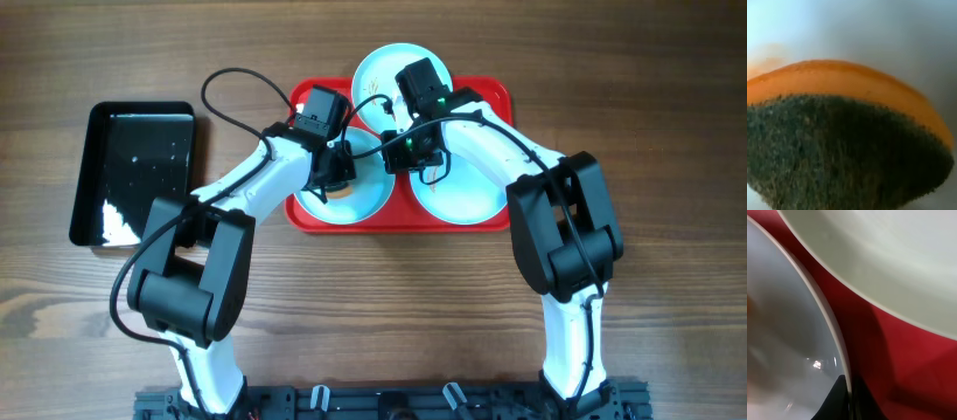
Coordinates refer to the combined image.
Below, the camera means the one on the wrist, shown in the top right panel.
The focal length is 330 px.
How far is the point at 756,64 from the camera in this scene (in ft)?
0.292

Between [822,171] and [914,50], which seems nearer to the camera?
[822,171]

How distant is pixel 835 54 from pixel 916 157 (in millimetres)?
36

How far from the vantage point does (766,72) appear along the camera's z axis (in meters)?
0.090

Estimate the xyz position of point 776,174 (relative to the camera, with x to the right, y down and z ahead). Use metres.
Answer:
(-0.017, 0.016, 0.074)

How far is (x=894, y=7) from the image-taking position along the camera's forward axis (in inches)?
3.69

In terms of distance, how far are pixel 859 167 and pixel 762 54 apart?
0.041 meters

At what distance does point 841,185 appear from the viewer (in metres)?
0.073

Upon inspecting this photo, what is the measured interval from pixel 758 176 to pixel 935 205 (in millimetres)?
64

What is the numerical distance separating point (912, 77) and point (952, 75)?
0.013 meters

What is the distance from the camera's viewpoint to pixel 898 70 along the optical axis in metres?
0.099

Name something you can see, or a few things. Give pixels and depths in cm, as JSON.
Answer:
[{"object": "orange sponge", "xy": [833, 149], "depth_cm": 7.4}]

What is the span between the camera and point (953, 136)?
10.7 centimetres

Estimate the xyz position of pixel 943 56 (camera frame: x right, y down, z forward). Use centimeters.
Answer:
(2.7, -1.5, 10.1)

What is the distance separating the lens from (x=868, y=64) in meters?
0.096

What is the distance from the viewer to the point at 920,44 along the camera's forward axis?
0.323ft
